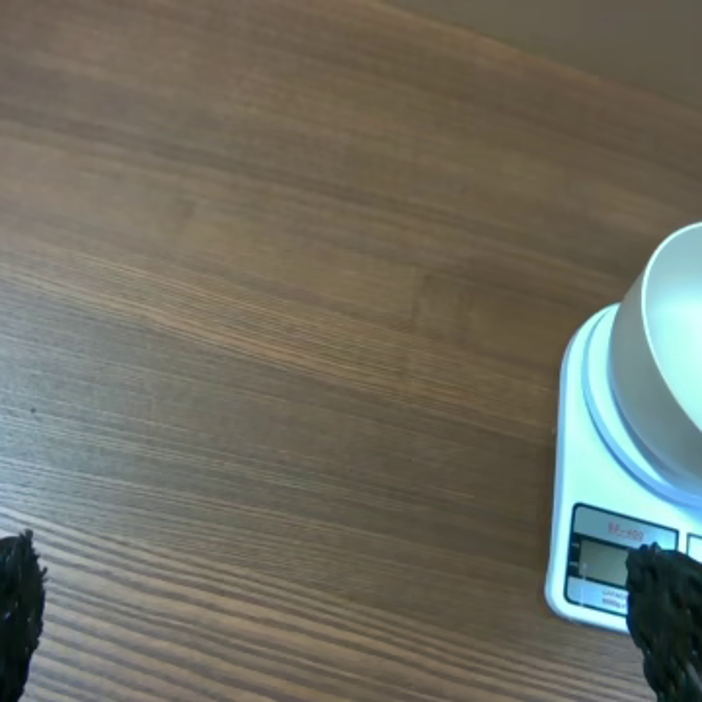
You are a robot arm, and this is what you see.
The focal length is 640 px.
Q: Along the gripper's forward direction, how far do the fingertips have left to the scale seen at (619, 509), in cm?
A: Around 21.6 centimetres forward.
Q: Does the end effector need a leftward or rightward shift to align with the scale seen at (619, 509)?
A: Pretty sure it's right.
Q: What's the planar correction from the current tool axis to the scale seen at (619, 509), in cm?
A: Move the gripper 15.4 centimetres right and 16.9 centimetres down.
